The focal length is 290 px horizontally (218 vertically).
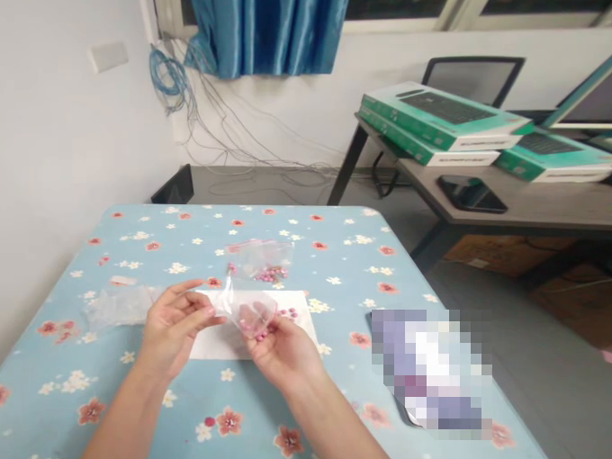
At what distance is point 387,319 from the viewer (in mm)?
438

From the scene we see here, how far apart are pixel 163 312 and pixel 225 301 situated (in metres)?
0.069

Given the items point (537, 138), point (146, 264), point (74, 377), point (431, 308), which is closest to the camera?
point (74, 377)

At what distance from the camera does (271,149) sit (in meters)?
2.158

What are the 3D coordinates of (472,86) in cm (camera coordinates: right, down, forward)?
(82.0, -100.9, 188.8)

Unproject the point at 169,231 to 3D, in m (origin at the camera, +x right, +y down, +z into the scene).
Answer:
(-0.273, 0.004, 0.528)

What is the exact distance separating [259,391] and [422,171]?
26.67 inches

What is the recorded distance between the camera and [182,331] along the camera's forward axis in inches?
10.10

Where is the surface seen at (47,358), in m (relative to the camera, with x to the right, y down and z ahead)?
(-0.324, 0.222, 0.283)

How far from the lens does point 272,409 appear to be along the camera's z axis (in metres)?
0.317

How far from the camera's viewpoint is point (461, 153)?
78.1 centimetres

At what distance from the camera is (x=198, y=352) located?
0.347 meters

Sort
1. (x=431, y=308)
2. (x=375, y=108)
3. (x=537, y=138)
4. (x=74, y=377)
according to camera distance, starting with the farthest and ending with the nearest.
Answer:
(x=375, y=108), (x=537, y=138), (x=431, y=308), (x=74, y=377)

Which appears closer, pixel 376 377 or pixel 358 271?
pixel 376 377

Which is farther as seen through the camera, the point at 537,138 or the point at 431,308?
the point at 537,138

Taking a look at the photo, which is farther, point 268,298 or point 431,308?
point 431,308

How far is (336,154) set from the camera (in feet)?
7.663

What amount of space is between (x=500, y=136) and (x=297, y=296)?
664 millimetres

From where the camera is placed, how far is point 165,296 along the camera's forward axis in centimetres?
29.0

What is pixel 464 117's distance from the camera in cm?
81.9

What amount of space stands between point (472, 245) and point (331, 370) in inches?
51.74

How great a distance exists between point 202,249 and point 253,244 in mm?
96

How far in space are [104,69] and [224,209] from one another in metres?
0.897
